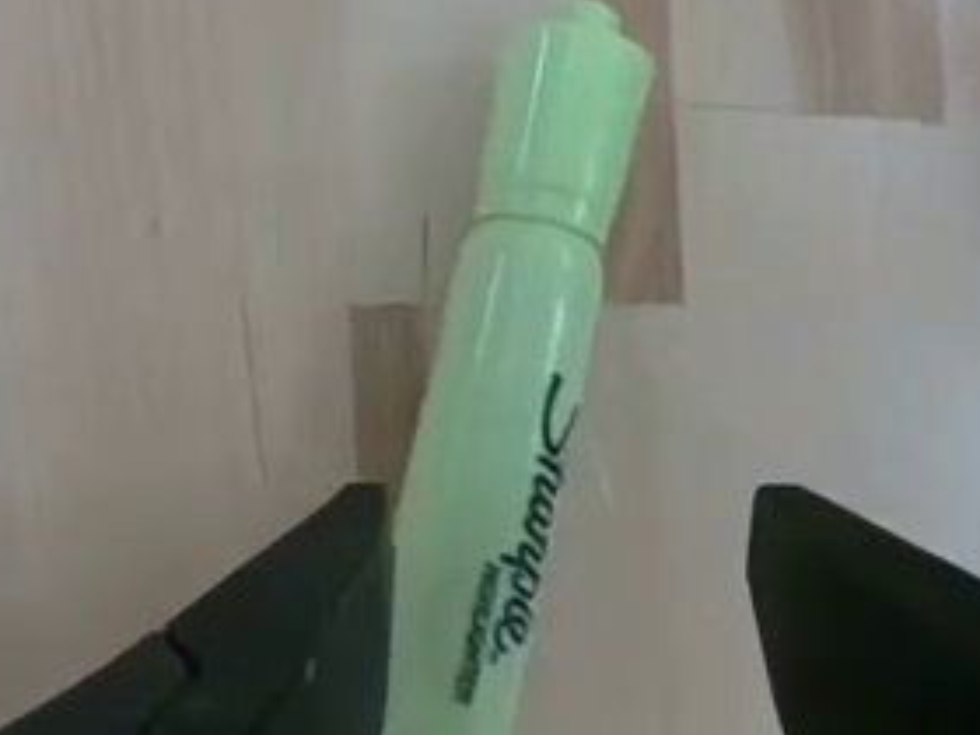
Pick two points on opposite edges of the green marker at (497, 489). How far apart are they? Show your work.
Physical span: about 1.7 cm
Endpoints: (408, 470), (558, 502)
Span in pixels = sqrt((558 - 408)^2 + (502 - 470)^2) = 153 px
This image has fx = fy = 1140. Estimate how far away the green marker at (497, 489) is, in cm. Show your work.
Depth = focal length * physical span / span in pixels = 1140 * 1.7 / 153 = 12.7 cm
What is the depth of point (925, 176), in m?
0.157
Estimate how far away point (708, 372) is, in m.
0.145
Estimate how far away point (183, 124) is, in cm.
12.9
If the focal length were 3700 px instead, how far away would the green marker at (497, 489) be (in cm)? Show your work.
Depth = focal length * physical span / span in pixels = 3700 * 1.7 / 153 = 41.1 cm
